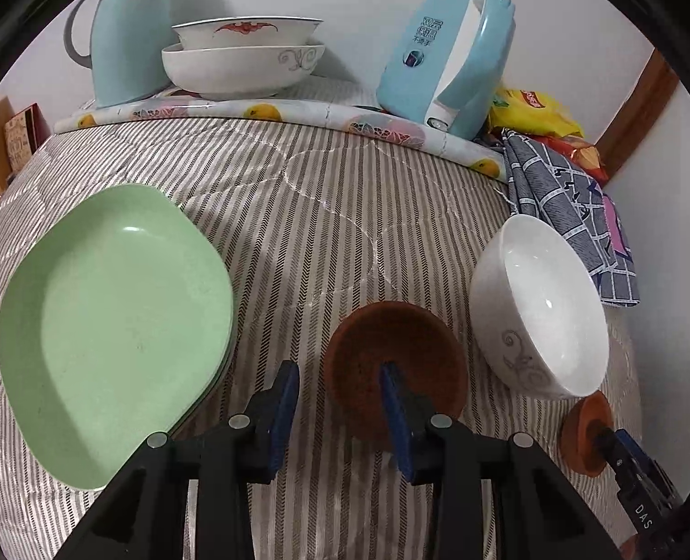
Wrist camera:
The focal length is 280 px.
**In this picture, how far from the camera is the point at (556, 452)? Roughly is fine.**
About 14 cm from the camera.

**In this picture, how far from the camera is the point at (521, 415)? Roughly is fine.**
About 15 cm from the camera.

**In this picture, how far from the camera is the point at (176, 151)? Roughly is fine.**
About 20 cm from the camera.

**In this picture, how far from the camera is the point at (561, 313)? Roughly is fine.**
About 16 cm from the camera.

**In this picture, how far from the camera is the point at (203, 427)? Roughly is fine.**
About 11 cm from the camera.

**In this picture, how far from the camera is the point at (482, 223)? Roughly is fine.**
About 24 cm from the camera.

